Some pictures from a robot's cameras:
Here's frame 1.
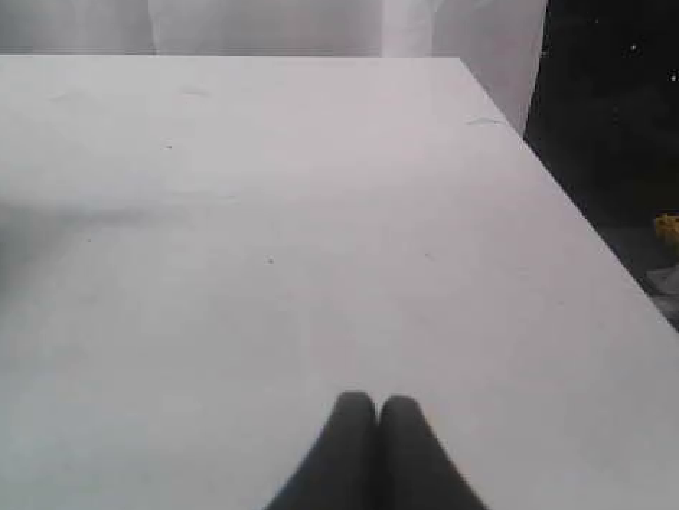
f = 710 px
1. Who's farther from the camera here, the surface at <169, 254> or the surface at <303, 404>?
the surface at <169, 254>
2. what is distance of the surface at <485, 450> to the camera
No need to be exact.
33 centimeters
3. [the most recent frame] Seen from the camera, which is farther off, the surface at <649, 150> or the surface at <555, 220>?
the surface at <649, 150>
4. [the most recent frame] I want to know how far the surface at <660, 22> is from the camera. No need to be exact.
157 centimeters
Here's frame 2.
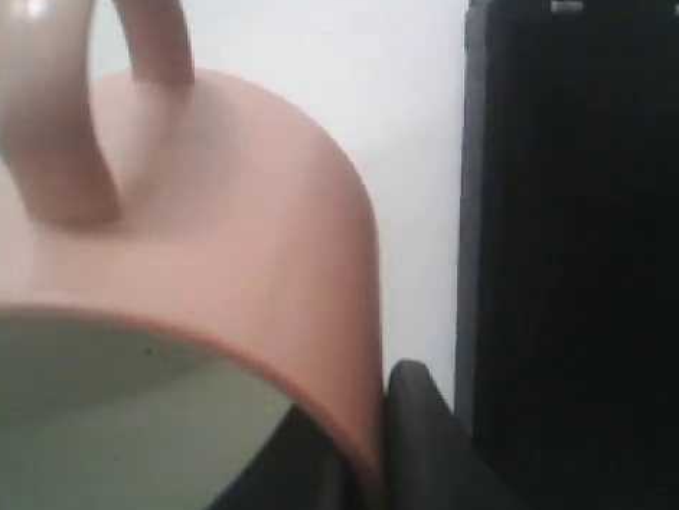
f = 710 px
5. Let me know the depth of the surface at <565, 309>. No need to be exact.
28 centimeters
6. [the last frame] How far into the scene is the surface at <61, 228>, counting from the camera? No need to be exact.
9 centimeters
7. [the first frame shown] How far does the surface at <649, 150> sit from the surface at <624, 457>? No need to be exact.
156 centimeters
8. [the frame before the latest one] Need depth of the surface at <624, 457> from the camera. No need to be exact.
33 centimeters
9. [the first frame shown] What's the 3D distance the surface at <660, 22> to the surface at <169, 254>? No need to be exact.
148 centimeters
